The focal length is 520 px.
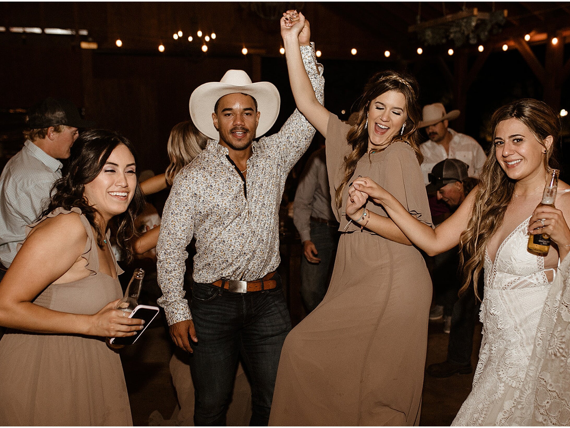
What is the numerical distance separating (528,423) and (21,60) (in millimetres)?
10405

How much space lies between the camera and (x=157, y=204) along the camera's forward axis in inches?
166

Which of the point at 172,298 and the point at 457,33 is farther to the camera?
the point at 457,33

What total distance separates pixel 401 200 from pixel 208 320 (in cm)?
106

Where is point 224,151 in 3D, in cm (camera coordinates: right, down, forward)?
(-29, -30, 249)

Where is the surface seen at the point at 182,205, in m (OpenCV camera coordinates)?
(-0.46, -0.04, 2.33)

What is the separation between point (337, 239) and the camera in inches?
189

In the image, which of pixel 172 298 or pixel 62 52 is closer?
pixel 172 298

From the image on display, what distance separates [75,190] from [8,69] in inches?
362

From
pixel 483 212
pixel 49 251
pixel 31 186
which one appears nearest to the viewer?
pixel 49 251

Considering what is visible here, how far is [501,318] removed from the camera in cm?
202

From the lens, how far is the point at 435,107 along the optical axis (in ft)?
18.8

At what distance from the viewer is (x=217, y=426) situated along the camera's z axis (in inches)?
100

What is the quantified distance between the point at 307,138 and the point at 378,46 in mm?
10239

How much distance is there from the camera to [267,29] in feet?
36.3

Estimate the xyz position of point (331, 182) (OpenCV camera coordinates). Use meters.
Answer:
(0.22, -0.15, 2.42)

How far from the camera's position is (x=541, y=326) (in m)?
1.84

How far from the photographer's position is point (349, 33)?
11.7m

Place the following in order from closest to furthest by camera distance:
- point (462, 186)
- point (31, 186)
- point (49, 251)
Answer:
1. point (49, 251)
2. point (31, 186)
3. point (462, 186)

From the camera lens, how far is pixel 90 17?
10.0 metres

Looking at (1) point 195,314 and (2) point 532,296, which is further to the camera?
(1) point 195,314

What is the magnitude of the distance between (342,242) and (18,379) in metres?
1.34

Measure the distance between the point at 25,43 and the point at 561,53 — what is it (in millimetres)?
9893
